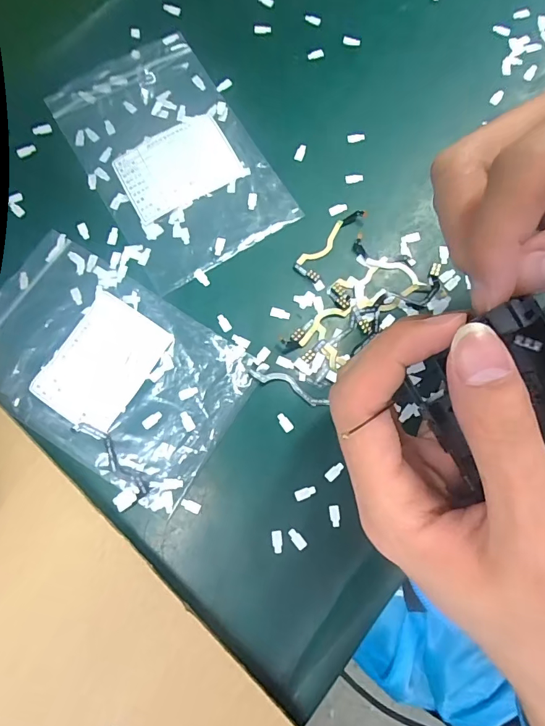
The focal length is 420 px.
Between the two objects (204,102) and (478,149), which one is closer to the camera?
(478,149)

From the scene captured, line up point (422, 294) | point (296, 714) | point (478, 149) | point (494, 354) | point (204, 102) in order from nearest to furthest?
point (494, 354) < point (478, 149) < point (296, 714) < point (422, 294) < point (204, 102)

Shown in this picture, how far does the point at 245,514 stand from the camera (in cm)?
22.7

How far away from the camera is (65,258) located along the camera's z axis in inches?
10.03

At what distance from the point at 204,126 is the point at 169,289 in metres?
0.109

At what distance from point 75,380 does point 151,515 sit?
0.086 metres

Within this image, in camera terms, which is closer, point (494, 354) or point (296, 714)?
point (494, 354)

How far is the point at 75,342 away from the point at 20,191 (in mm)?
107

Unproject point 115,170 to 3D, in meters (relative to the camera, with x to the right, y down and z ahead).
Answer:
(-0.098, -0.120, 0.265)

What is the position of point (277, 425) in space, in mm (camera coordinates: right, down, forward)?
(3, 35, 235)

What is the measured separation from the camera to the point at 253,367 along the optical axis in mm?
237

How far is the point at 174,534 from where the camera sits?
0.732 feet

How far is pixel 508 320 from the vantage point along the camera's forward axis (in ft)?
0.433

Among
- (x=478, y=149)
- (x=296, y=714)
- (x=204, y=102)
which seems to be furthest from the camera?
(x=204, y=102)

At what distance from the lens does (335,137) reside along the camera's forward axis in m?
0.271

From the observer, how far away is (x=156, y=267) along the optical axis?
0.832 ft

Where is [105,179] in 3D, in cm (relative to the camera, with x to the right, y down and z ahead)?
(-10.4, -11.4, 26.5)

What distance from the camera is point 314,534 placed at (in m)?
0.222

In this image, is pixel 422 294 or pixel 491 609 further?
pixel 422 294

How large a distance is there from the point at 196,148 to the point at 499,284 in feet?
0.685

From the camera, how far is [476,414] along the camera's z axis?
4.86 inches

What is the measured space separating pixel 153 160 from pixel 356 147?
5.01 inches

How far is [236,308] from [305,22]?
209 mm
